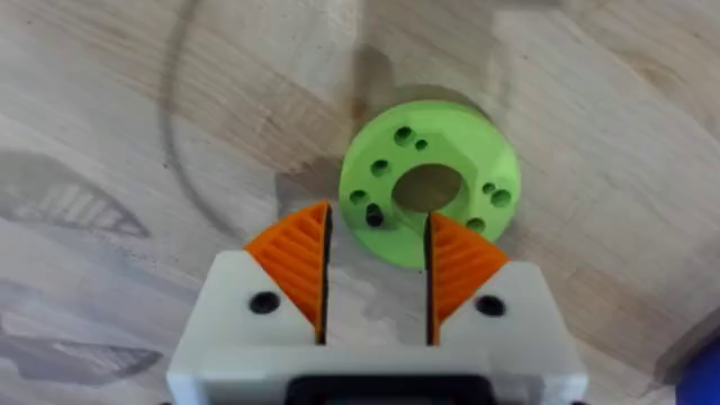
If you measured straight from the disc at <433, 185> to the surface at <575, 127> with a ruler, what would you get?
a. 7.5 centimetres b. 19.6 centimetres c. 4.7 centimetres d. 12.1 centimetres
Answer:
a
What's the distance to the disc at <433, 185> from the camera position?
a. 21.8 centimetres b. 45.7 centimetres
Answer:
a
What is the distance between the camera and the surface at <575, 127>?
a. 10.1 centimetres b. 20.5 centimetres c. 41.7 centimetres
Answer:
b
Estimate the camera's range to the surface at <488, 56>.
a. 12.4 centimetres b. 29.0 centimetres c. 44.4 centimetres d. 18.9 centimetres
Answer:
d
